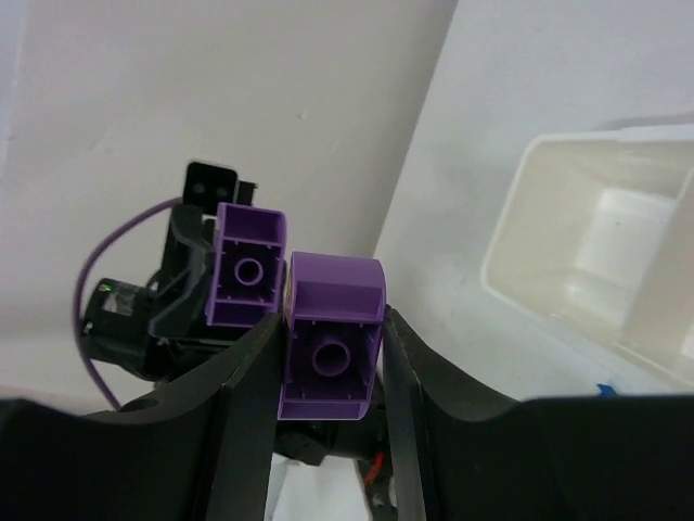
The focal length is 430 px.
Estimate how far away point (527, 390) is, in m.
0.29
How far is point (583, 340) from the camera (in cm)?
18.3
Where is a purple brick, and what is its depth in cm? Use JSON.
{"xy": [336, 293], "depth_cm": 13.0}
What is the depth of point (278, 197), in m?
0.70
